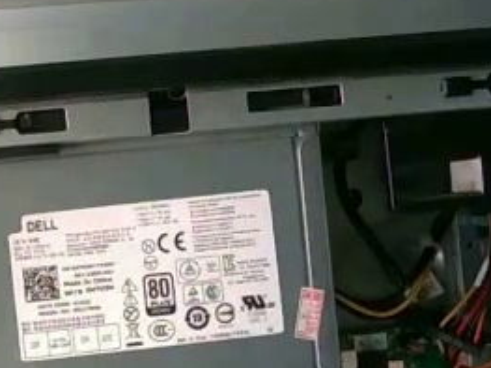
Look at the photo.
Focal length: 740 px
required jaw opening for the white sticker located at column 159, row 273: 4.2 cm
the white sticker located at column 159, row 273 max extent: 7.7 cm
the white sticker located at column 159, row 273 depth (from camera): 21.8 cm
